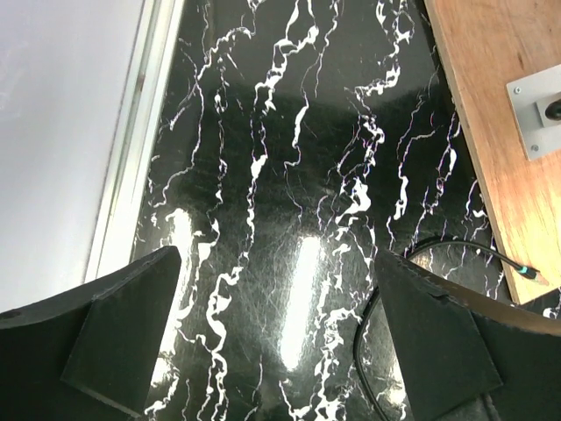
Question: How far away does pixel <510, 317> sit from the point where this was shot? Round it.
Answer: Estimated at 3 inches.

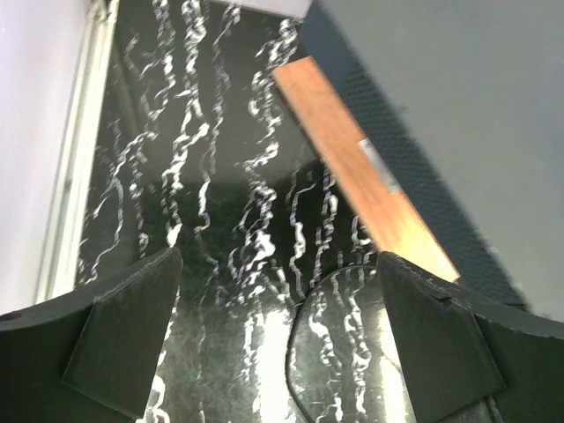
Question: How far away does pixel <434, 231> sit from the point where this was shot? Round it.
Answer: Estimated at 10 inches.

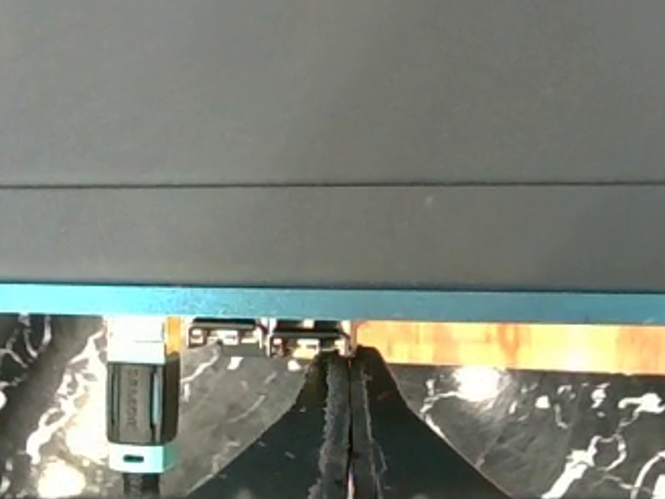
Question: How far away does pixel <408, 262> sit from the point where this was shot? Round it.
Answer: Estimated at 5 inches.

